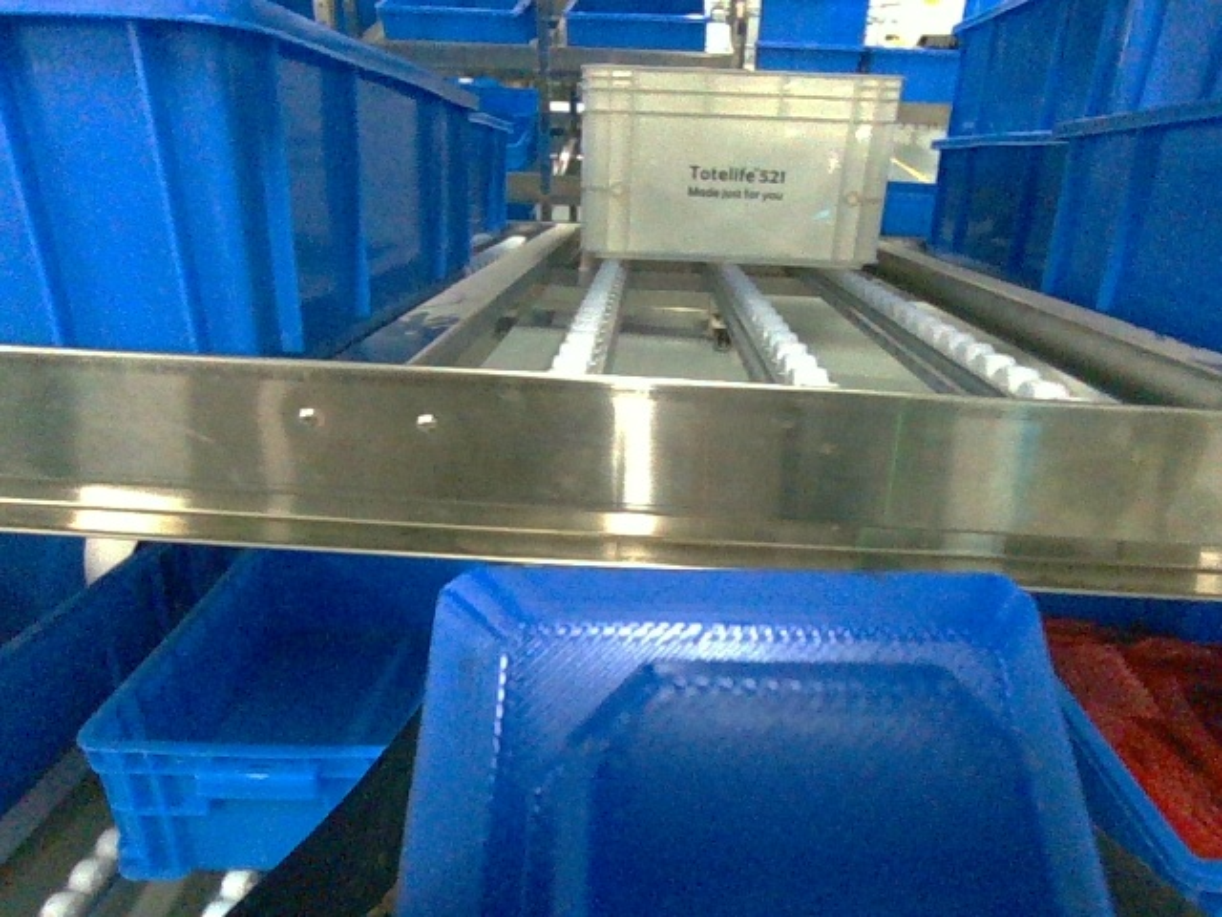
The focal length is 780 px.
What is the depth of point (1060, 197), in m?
0.706
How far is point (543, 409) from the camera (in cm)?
35.1
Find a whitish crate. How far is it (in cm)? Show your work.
Location: (711, 163)
Endpoints: (585, 160), (886, 173)
Apparent size = √((886 − 585)² + (173 − 160)²) = 301 px
True size ≈ 36.2 cm
Depth = focal length × true size / apparent size = 780 × 36.2 / 301 = 93.8 cm
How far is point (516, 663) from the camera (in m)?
0.072
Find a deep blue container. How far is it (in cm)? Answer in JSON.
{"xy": [669, 744], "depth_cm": 7.0}
